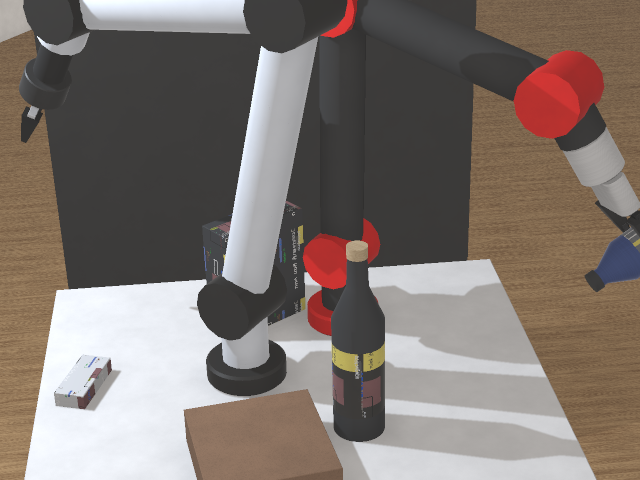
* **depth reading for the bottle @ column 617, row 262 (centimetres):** 173
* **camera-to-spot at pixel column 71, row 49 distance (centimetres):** 182
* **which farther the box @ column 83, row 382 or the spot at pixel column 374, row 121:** spot at pixel column 374, row 121
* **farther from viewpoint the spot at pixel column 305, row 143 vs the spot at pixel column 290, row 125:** spot at pixel column 305, row 143
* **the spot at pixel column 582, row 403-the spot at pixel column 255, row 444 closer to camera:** spot at pixel column 255, row 444
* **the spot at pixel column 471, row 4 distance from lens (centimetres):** 229
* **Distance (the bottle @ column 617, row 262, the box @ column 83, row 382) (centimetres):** 82
